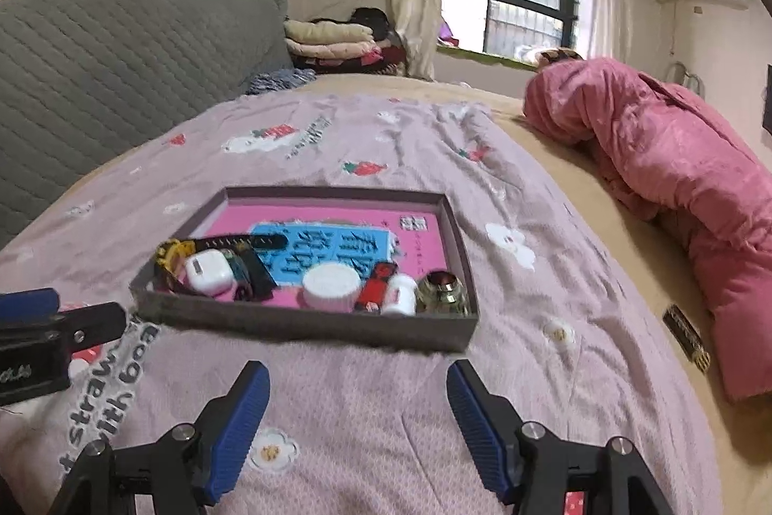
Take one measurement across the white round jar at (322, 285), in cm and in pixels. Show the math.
True span ≈ 5.0 cm
Edges: (301, 282), (359, 291)
Span in pixels = √((359 − 301)² + (291 − 282)²) = 59 px
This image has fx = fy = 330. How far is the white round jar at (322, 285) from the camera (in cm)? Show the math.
Distance = focal length × true span ÷ span in pixels = 330 × 5.0 ÷ 59 = 28.0 cm
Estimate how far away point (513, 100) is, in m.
1.27
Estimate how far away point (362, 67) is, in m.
1.58
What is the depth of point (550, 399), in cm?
20.7
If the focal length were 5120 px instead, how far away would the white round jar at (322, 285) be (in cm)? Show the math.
Distance = focal length × true span ÷ span in pixels = 5120 × 5.0 ÷ 59 = 433.9 cm
